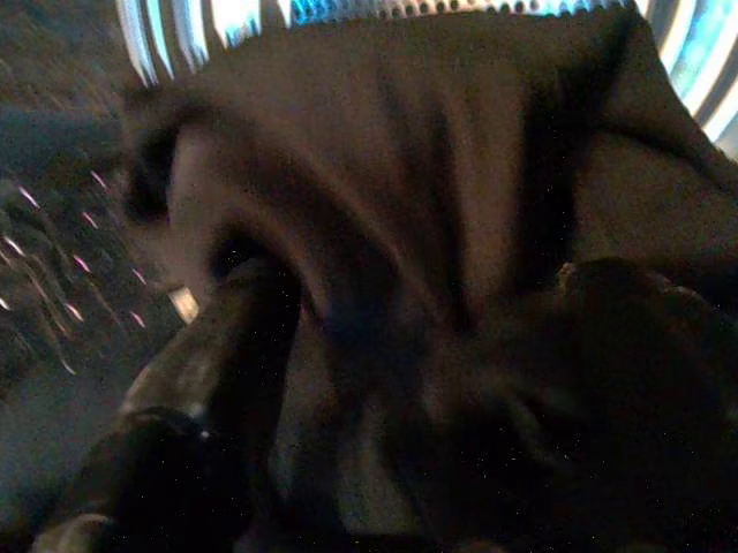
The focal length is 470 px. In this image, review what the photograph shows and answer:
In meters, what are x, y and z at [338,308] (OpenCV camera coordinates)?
(-0.005, 0.009, 0.094)

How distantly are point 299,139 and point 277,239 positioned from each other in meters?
0.019

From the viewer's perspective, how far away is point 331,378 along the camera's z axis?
103mm

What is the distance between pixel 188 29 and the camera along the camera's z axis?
1.363 feet

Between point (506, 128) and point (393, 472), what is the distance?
0.076 metres

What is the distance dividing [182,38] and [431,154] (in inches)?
16.26

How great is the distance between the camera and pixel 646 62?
10.4 cm

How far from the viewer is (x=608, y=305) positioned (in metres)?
0.081

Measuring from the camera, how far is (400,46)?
0.283 feet

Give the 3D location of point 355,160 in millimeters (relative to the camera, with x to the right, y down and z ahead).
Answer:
(-1, -20, 86)

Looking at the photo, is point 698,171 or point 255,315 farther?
point 698,171

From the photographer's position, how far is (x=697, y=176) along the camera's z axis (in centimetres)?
10.4

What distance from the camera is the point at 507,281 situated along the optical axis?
9.1 centimetres

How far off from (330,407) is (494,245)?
0.051 meters

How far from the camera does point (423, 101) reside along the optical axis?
8.6 cm

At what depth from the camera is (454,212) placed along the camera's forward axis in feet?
0.292

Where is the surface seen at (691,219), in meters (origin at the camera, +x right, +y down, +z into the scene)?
(0.074, -0.010, 0.101)

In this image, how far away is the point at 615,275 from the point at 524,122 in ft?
0.110
